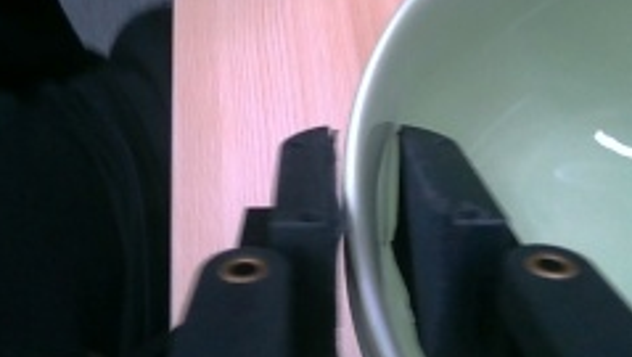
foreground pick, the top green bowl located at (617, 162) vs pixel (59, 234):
the top green bowl located at (617, 162)
